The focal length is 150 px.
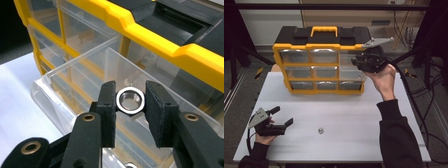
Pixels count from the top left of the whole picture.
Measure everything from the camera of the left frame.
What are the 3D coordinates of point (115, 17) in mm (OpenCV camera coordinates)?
(4, -65, 149)

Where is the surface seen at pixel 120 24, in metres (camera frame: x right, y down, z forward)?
(0.008, -0.059, 0.148)

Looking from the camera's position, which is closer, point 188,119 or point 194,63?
point 188,119

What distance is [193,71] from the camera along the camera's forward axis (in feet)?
0.394

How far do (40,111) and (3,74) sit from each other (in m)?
0.195

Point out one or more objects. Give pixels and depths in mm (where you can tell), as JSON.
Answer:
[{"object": "white table", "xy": [0, 105], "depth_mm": 417}, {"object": "shiny metal nut", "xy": [129, 100], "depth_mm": 121}, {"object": "clear plastic drawer", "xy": [74, 70]}, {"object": "yellow-framed organizer", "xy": [192, 59], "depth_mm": 116}]

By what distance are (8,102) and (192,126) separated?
481mm

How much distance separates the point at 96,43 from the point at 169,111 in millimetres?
158

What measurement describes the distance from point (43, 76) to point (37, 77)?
426 mm

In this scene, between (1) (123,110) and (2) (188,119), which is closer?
(2) (188,119)

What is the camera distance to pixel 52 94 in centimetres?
10.3

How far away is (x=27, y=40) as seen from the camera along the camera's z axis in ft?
4.708

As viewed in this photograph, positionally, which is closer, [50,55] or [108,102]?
[108,102]

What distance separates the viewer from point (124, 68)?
0.146 metres

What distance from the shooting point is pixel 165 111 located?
0.073 meters

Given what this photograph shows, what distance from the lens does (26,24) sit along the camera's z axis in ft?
1.072

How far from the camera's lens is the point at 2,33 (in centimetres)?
124.6

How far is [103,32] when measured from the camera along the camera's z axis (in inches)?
6.72
